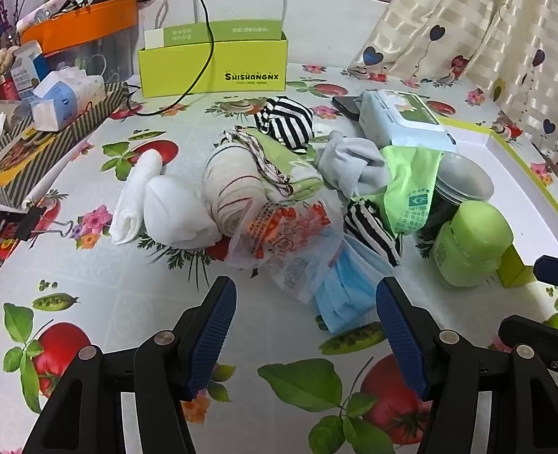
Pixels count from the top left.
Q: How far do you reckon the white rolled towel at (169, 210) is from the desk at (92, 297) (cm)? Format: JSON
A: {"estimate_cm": 10}
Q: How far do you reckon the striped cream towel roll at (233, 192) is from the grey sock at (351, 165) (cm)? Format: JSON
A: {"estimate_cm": 10}
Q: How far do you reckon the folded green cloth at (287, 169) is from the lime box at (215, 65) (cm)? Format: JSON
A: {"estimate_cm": 31}
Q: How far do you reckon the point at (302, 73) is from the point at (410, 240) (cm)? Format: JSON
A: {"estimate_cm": 48}
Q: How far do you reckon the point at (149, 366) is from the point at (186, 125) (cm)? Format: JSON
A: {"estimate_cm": 36}
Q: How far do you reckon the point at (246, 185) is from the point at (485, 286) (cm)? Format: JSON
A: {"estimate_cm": 23}
